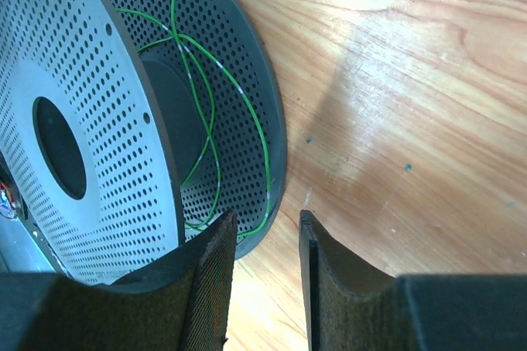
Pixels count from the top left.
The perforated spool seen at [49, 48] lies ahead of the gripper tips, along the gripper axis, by 2 inches.
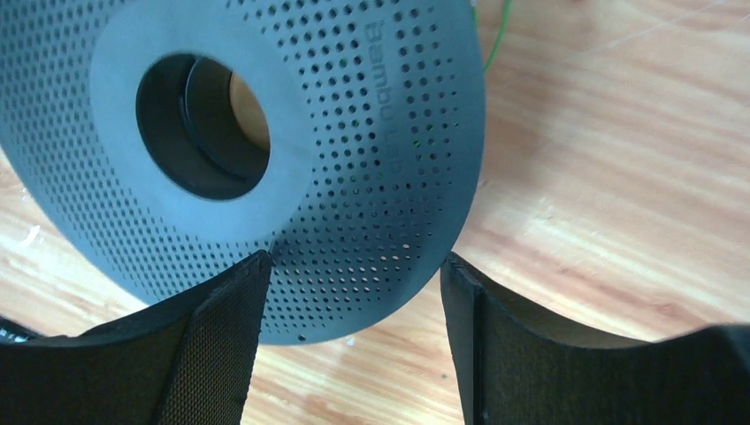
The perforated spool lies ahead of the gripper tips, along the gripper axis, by 1 inch.
